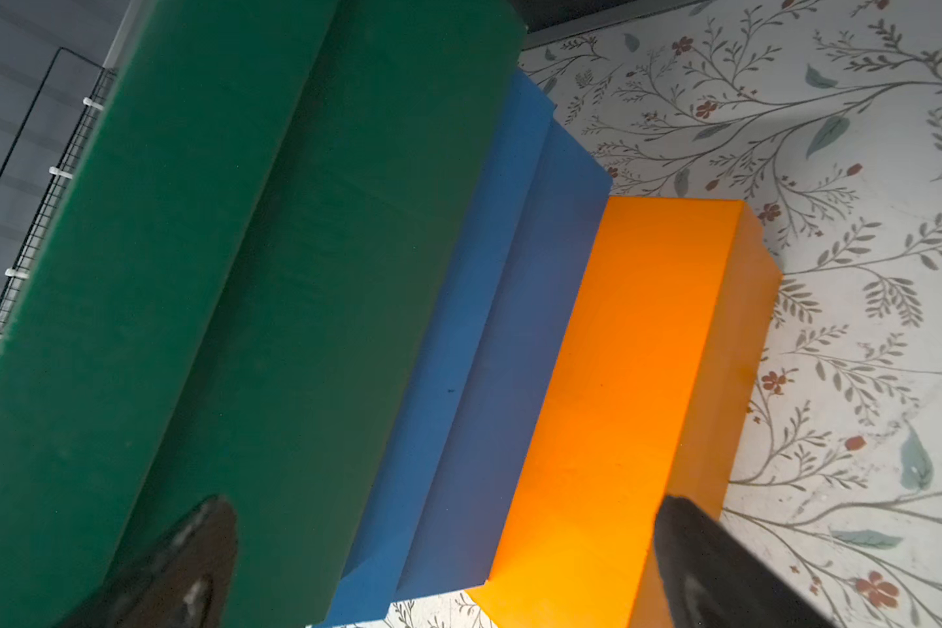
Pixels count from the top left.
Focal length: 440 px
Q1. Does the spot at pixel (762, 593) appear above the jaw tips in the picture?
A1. No.

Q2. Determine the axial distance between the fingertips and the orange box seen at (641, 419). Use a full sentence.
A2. The approach depth from the fingertips to the orange box seen at (641, 419) is about 0.112 m.

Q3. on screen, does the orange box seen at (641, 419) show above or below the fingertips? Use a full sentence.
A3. The orange box seen at (641, 419) appears above the fingertips in the image.

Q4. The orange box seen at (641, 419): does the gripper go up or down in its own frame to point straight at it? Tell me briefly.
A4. You'd move down.

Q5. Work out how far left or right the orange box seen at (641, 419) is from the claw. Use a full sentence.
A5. To be in line with the orange box seen at (641, 419), the fingertips should slide 0.098 m to the right.

